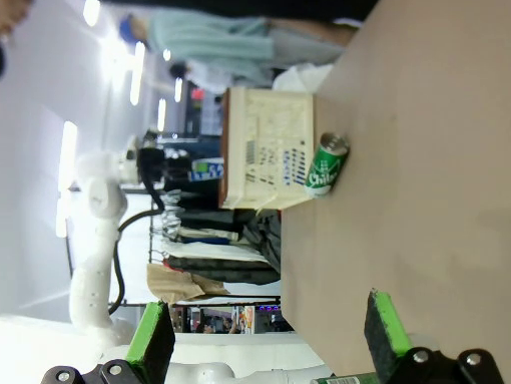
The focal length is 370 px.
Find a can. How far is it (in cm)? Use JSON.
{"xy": [332, 152], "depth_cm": 60.9}
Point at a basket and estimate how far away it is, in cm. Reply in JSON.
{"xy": [270, 130], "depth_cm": 81.1}
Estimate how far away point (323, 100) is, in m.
0.788
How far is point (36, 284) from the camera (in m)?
2.413
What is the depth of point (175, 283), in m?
2.087
